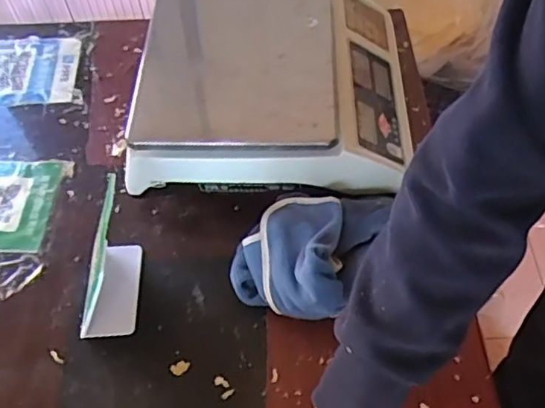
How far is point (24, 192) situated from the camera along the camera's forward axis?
73.3cm

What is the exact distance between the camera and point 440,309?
399 millimetres

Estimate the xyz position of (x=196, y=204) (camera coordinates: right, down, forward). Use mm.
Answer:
(-91, 1, 721)

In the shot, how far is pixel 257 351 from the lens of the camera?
62.0 centimetres

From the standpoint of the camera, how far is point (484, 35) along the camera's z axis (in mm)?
1178

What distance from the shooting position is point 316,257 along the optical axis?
0.576 m

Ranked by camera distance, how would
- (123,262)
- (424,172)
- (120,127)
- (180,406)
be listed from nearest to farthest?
(424,172) → (180,406) → (123,262) → (120,127)

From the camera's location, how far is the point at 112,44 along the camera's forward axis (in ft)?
2.886

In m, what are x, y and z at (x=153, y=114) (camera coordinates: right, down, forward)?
(-0.124, -0.094, 0.627)

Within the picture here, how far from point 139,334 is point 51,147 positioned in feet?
0.968

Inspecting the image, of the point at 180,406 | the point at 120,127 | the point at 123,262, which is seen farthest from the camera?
the point at 120,127

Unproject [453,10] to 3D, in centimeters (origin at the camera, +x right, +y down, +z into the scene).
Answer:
(36.5, -39.0, 114.3)

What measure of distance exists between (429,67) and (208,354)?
32.04 inches

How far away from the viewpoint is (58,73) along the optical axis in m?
0.853

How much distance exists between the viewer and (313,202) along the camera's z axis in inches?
25.19

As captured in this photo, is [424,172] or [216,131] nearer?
[424,172]

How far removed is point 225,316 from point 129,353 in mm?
108

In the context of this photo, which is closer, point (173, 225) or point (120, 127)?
point (173, 225)

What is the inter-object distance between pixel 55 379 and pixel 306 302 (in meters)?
0.271

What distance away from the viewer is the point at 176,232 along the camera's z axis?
2.322 ft

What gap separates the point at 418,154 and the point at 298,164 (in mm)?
248

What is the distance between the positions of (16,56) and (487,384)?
0.772 m

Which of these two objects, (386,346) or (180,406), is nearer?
(386,346)
